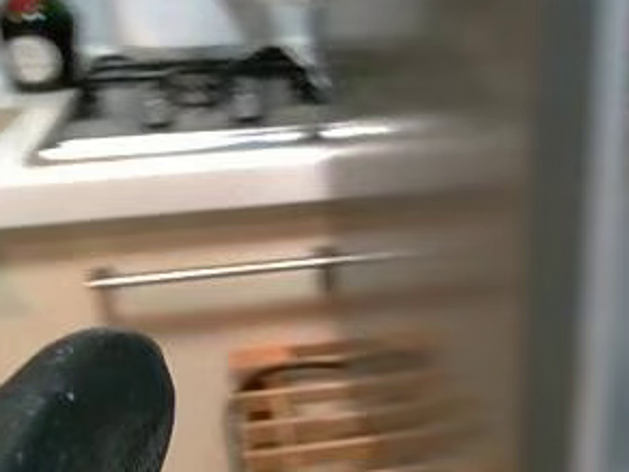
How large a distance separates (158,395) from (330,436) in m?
0.549

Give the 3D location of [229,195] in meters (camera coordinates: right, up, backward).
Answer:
(-0.067, 0.031, -0.697)

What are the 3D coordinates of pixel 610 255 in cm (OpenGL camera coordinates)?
(9.7, -0.6, -28.2)

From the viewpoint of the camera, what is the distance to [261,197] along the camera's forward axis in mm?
701

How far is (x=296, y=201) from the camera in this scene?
0.709 metres

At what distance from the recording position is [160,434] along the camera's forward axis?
9.9 cm

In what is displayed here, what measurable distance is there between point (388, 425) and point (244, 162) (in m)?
0.261

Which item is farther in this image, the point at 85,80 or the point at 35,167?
the point at 85,80

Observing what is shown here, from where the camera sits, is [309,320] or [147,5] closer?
[309,320]

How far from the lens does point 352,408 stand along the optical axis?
0.667m

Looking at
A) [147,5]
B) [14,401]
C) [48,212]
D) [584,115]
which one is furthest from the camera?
[147,5]

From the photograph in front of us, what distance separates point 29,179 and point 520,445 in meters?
0.488

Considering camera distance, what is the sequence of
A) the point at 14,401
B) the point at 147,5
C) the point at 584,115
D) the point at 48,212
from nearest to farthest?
the point at 14,401 < the point at 584,115 < the point at 48,212 < the point at 147,5

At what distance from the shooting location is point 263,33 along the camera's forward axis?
3.248 ft

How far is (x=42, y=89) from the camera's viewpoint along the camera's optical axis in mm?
1076

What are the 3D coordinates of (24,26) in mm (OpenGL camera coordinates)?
(-337, 242, -1053)

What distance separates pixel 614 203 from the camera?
27.5 cm

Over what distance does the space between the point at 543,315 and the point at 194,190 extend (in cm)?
44.5

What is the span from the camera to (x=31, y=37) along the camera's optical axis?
105.5 cm

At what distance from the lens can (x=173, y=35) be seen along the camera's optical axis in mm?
950

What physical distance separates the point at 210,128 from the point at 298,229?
4.77 inches

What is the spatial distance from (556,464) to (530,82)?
14.0cm

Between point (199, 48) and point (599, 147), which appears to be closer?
point (599, 147)
